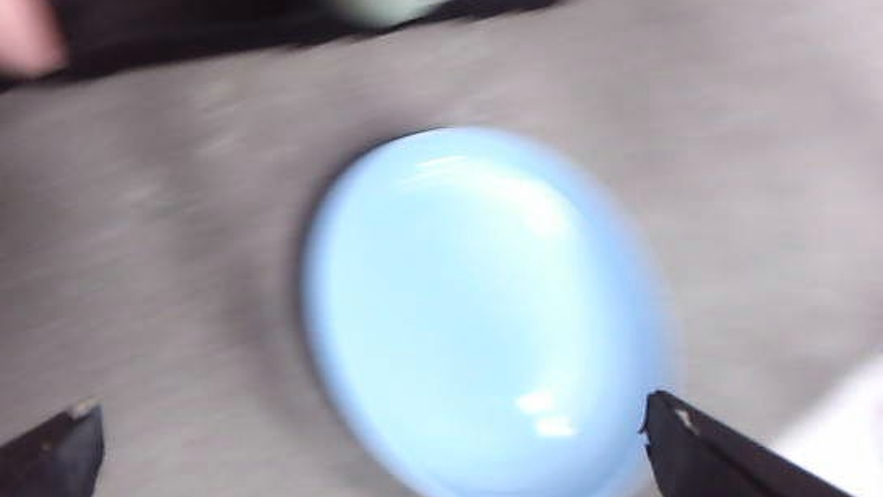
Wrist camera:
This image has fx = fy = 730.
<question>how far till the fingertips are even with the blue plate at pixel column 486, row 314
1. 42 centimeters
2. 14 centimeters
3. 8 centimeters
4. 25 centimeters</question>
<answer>4.</answer>
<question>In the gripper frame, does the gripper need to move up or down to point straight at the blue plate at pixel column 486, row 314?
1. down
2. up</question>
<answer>1.</answer>
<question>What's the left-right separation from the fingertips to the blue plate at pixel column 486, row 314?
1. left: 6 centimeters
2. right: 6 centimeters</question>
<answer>2.</answer>
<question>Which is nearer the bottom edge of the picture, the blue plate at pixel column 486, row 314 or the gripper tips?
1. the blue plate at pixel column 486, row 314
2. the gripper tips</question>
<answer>2.</answer>
